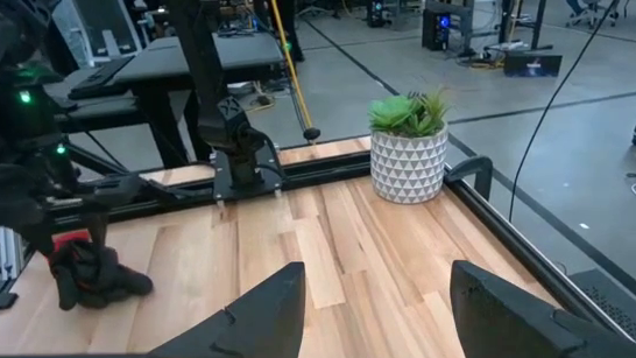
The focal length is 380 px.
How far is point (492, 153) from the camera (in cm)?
267.2
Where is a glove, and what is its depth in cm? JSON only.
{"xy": [96, 281], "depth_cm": 50.4}
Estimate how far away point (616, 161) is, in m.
2.437
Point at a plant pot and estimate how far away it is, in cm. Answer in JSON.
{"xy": [407, 158], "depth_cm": 61.6}
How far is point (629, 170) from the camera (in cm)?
232.9
